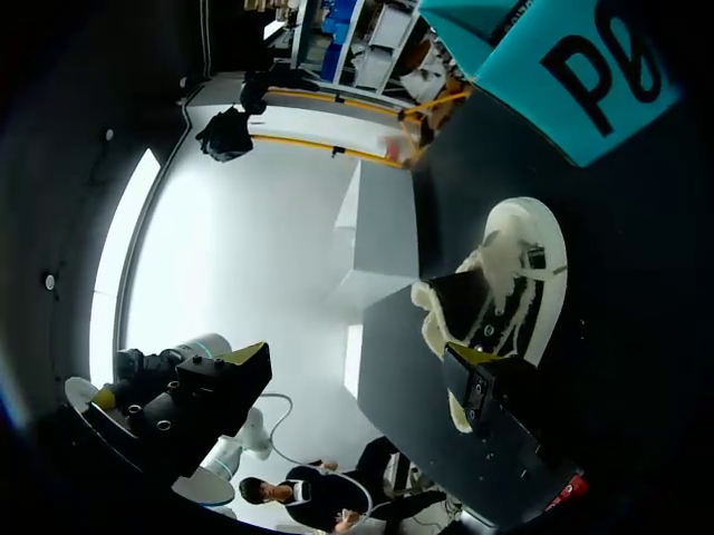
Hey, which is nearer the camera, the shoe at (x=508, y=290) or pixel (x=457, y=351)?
Pixel (x=457, y=351).
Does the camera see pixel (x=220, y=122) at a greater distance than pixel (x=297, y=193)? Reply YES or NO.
NO.
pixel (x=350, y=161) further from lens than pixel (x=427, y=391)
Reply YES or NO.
YES.
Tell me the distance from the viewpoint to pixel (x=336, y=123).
About 1.95 meters.
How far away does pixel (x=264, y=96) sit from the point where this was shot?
About 1.71 meters.
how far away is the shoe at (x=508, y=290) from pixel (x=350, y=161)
About 2.14 meters.
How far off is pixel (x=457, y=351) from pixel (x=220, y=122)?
About 1.69 meters.
